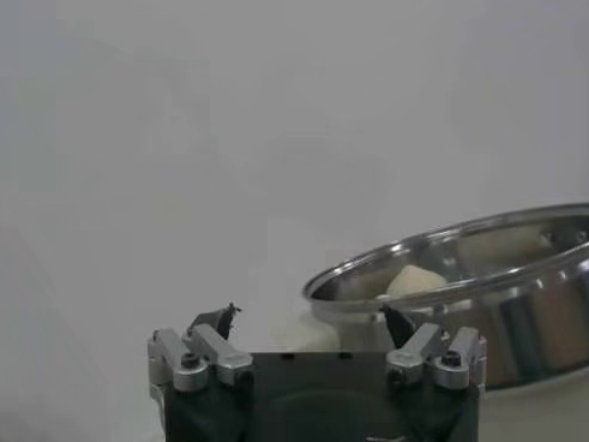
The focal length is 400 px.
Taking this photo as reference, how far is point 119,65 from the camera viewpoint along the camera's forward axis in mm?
650

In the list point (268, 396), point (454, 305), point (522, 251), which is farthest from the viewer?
point (522, 251)

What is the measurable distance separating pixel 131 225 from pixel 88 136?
0.536ft

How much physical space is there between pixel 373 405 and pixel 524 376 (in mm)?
170

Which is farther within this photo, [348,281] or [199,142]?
[199,142]

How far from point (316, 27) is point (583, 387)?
0.631m

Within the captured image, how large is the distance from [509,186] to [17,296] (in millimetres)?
889

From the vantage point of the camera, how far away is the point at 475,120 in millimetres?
717

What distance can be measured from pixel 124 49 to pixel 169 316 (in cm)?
45.7

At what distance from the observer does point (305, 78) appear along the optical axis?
0.683 metres

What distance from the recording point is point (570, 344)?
0.827ft

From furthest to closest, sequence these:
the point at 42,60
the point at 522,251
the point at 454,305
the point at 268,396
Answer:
the point at 42,60 > the point at 522,251 > the point at 454,305 > the point at 268,396

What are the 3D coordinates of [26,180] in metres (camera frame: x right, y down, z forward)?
(-0.446, -0.067, 0.645)

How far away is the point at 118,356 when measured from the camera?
26.71 inches

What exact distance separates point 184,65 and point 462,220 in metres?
0.563

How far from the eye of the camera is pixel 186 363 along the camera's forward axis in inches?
5.89

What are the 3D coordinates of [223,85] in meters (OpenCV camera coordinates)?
(-0.121, -0.229, 0.670)

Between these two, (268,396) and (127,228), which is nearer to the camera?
(268,396)

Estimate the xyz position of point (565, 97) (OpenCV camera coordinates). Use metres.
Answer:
(0.501, -0.227, 0.730)

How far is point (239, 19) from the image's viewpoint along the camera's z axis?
2.194 feet

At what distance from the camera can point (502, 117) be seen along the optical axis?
28.40 inches

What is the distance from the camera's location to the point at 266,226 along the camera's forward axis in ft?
2.270
